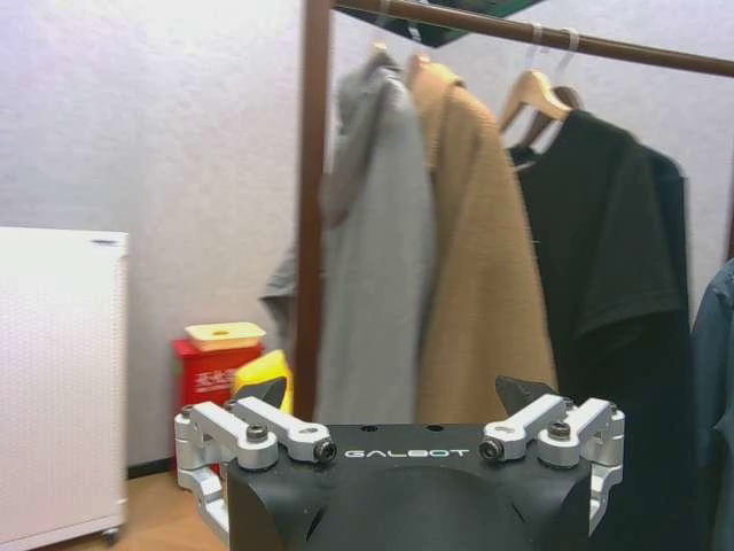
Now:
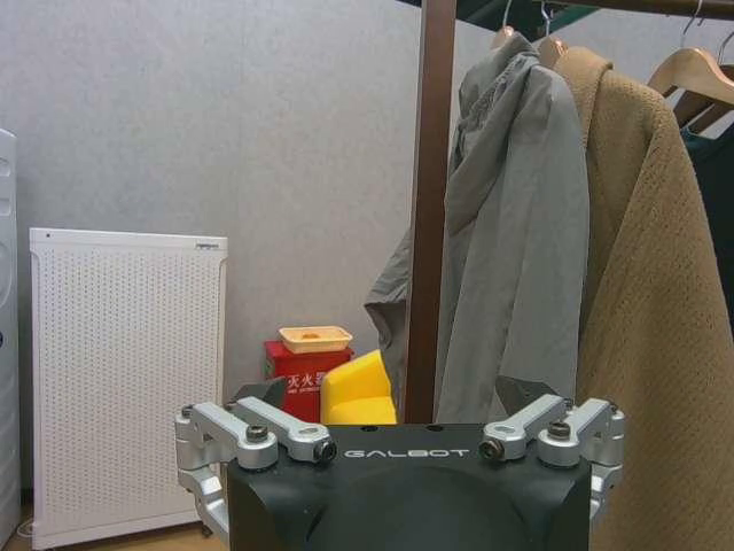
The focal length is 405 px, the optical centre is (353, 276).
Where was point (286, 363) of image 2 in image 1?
[195, 361]
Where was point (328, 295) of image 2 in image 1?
[241, 292]
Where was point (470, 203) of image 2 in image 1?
[343, 200]
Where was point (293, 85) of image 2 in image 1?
[197, 77]
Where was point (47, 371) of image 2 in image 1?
out of view
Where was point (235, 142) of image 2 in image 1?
[135, 134]
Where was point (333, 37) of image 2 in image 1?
[239, 30]
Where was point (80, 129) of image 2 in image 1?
out of view
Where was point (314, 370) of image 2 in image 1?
[225, 367]
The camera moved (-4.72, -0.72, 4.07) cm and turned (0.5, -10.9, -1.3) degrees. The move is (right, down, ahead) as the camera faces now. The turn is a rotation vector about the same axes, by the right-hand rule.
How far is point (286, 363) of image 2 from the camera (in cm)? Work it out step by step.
Same point in image 1: (195, 361)
Lens distortion: small
Corrected for the turn = (195, 361) rotated by (-0.5, 10.9, 1.3) degrees = (277, 357)
Parallax in x = 277 − 286 = -9 px, too small to triangulate
Depth by eye ≈ 145.4 cm
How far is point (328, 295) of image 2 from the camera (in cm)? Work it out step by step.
Same point in image 1: (241, 292)
Lens distortion: small
Corrected for the turn = (241, 292) rotated by (-0.5, 10.9, 1.3) degrees = (320, 293)
Parallax in x = 320 − 328 = -8 px, too small to triangulate
Depth by eye ≈ 200.6 cm
